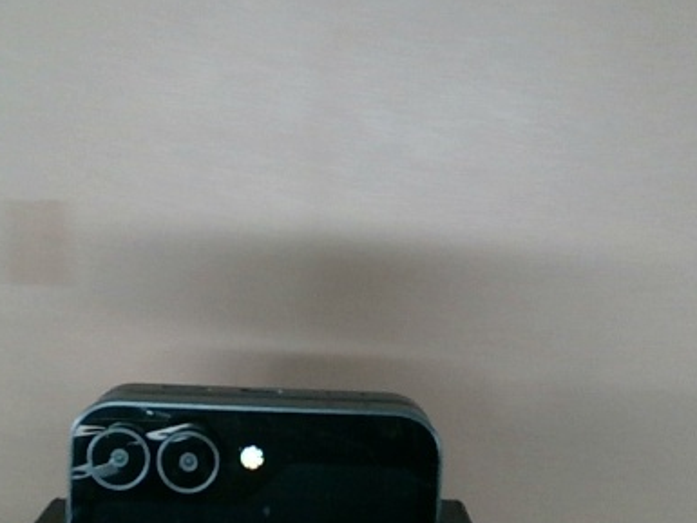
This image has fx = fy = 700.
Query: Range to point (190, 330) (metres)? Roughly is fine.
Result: It's roughly 0.24 metres from the lens.
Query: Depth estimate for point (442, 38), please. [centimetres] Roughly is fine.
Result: The depth is 23 centimetres.
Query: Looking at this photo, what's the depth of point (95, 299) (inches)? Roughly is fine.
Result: The depth is 9 inches.
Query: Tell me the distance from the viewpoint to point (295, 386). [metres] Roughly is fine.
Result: It's roughly 0.24 metres from the lens.
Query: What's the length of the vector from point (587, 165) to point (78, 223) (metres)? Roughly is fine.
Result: 0.17 metres or so.
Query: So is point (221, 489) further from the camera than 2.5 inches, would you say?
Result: Yes.
